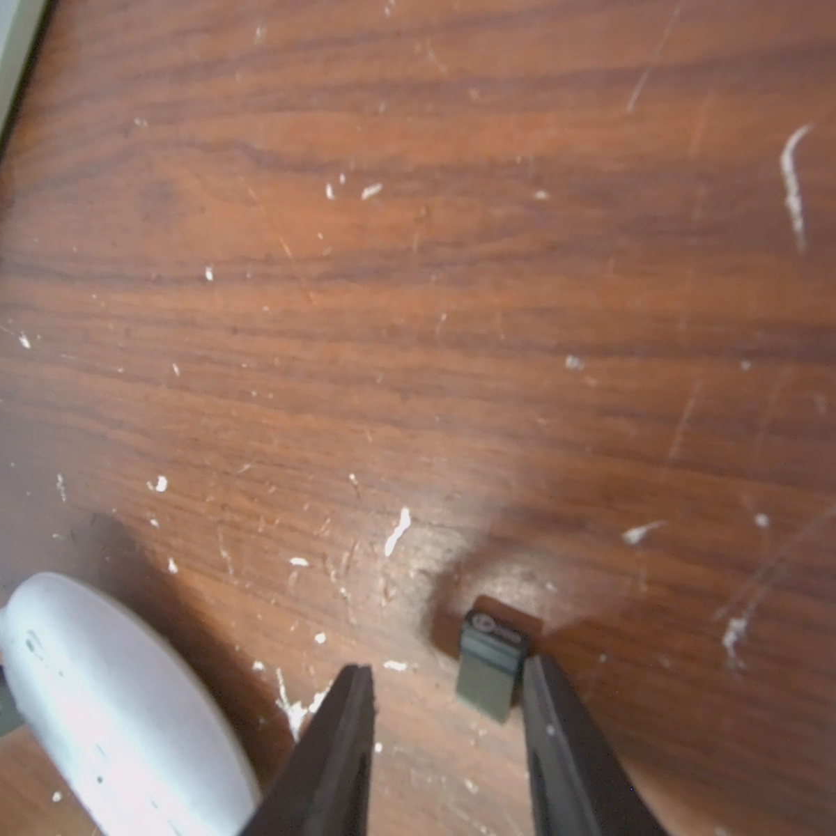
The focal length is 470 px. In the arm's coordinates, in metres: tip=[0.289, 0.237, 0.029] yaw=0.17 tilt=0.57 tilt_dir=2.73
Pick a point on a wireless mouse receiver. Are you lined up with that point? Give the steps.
Wireless mouse receiver: pixel (493, 662)
Where the gripper would land: (453, 660)
Gap right in the picture ≈ 0.011 m
Gap up in the picture ≈ 0.004 m
Picture right, in the arm's axes = (cos(yaw), sin(yaw)) = (cos(0.17), sin(0.17)) = (0.986, 0.169)
Picture up, in the arm's axes = (-sin(yaw), cos(yaw)) = (-0.169, 0.986)
Move = gap right · picture right + gap up · picture up = 0.011 · (0.986, 0.169) + 0.004 · (-0.169, 0.986) = (0.010, 0.006) m
Goal = tip + move = (0.289, 0.237) + (0.010, 0.006) = (0.299, 0.243) m
Length of the move = √(0.010² + 0.006²) = 0.012 m
Lined up (within 0.02 m)? 0.012 < 0.02, so yes
